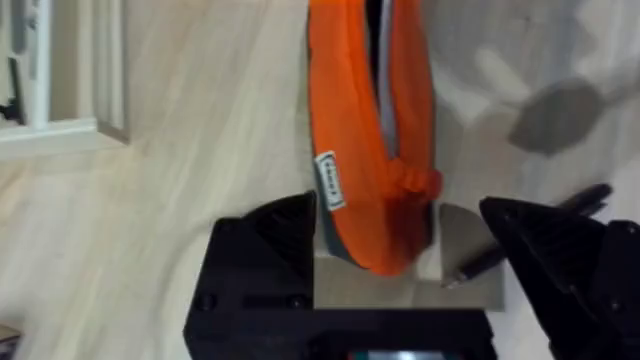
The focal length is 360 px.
Input: Say the depth of the point at (155, 193). In centimeters, please.
Output: About 28 centimetres
Input: Hey, which is nearer the camera, the point at (384, 15) or the point at (168, 14)?
Output: The point at (384, 15)
Input: How far from the camera would you say the point at (43, 133) is in centimeters?
Output: About 25 centimetres
Input: Where along the depth axis is the point at (135, 116), counting from the camera in centimeters?
Output: About 30 centimetres
Input: Work out how far the point at (73, 75) is from the camera's viewpoint. In centimeters, please.
Output: About 28 centimetres
Input: I want to know how far the point at (62, 39) is from the camera. In centimeters, please.
Output: About 28 centimetres
